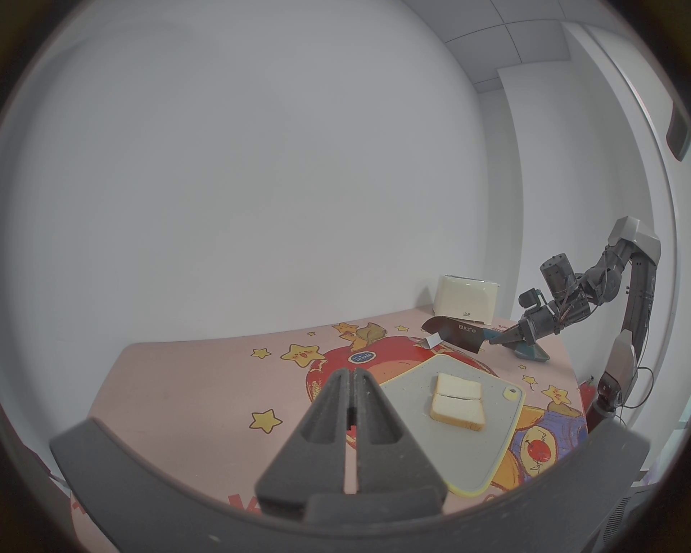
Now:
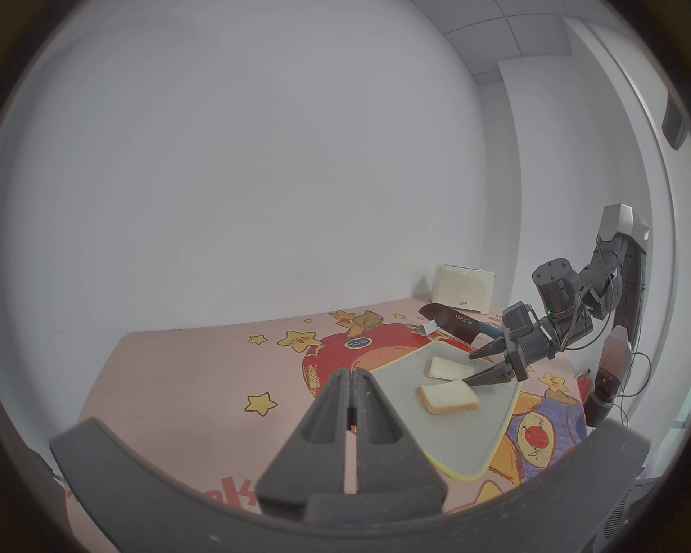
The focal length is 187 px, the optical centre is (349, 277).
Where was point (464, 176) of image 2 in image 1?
[465, 186]
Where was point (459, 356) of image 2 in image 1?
[463, 371]
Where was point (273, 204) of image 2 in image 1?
[277, 217]
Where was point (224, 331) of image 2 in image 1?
[227, 343]
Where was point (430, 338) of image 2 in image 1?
[433, 352]
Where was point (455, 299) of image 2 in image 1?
[458, 310]
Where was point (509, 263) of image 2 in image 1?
[512, 272]
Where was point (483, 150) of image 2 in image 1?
[484, 159]
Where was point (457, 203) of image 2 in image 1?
[459, 213]
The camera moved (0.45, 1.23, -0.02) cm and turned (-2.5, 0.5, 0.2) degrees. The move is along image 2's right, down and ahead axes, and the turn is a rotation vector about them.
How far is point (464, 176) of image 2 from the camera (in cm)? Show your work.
Match in image 1: (465, 186)
Lens distortion: too large to triangulate
Estimated depth ≈ 91.1 cm
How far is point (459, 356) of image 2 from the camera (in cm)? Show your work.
Match in image 1: (463, 371)
Lens distortion: too large to triangulate
Estimated depth ≈ 33.0 cm
